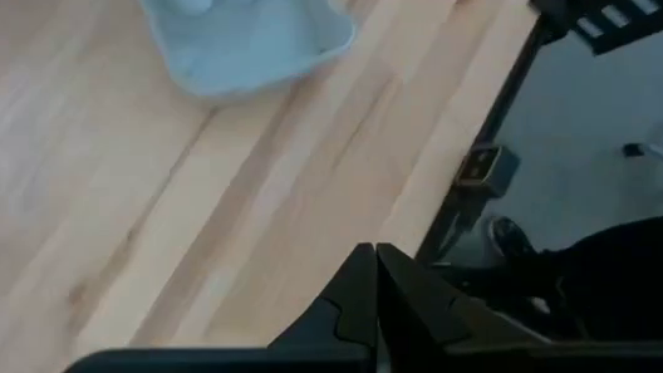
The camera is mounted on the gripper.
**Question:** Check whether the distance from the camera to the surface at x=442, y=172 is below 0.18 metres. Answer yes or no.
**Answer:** no

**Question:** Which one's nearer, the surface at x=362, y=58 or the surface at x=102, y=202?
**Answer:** the surface at x=102, y=202

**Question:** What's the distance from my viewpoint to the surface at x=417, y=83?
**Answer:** approximately 0.423 metres

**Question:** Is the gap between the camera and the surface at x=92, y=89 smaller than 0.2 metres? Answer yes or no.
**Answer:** no

